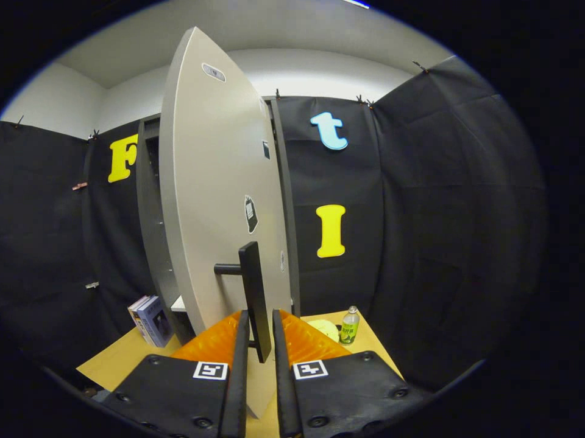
In terms of distance to the camera, which is greater: the shoe cabinet at (148, 201) or the spot at (353, 177)? Answer: spot at (353, 177)
distance camera the spot at (372, 249)
In cm, please. Answer: 110.6
How long would a straight line from the spot at (345, 179) to the shoe cabinet at (148, 201) be (cm)? Answer: 93.5
How far is the spot at (353, 177) from the spot at (133, 261) (cm)? Answer: 126.5
